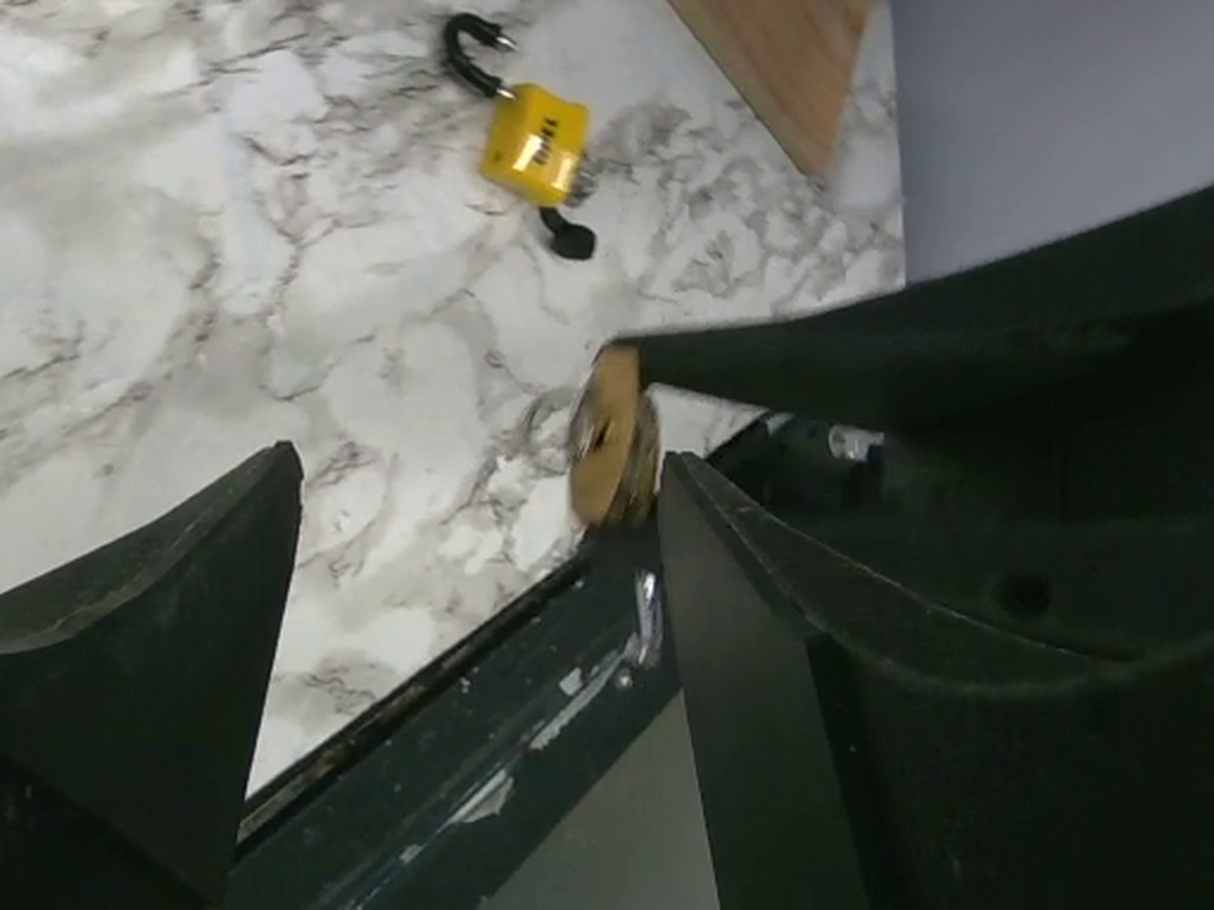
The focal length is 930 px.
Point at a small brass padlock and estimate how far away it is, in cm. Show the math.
Position in the image: (538, 136)
Opposite edges: (482, 173), (560, 100)
Apparent size = sqrt((560 - 482)^2 + (173 - 100)^2) = 107 px
True size: about 4.8 cm
Depth = focal length * true size / apparent size = 930 * 4.8 / 107 = 41.7 cm
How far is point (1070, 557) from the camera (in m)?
0.148
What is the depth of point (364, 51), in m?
0.374
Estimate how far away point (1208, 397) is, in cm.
15.6
